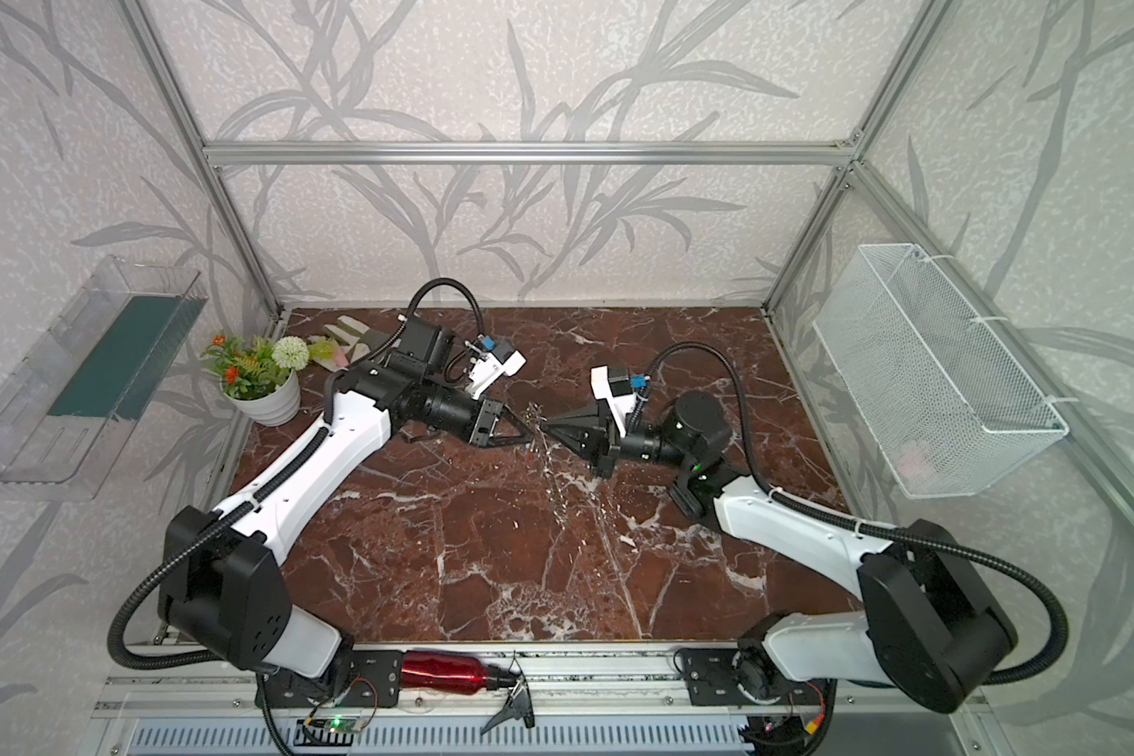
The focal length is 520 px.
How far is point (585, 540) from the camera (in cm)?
88.9
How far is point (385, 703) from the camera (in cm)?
72.8
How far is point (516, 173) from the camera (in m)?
1.029
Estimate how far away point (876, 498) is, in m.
0.951
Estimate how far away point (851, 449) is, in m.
1.021
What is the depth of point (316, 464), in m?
0.492
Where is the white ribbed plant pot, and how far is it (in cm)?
(274, 409), 97.4 cm
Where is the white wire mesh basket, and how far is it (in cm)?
(922, 409), 81.4 cm
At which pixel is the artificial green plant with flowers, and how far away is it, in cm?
(252, 367), 88.4 cm
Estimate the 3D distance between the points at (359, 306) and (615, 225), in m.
0.623
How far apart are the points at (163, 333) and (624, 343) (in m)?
0.870
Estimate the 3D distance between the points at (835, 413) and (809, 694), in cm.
55.4
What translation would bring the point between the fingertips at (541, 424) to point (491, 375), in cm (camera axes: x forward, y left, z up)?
-1.0, 6.7, 6.8
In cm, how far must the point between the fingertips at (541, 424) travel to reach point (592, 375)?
10.8
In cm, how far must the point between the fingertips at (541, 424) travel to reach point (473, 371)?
11.7
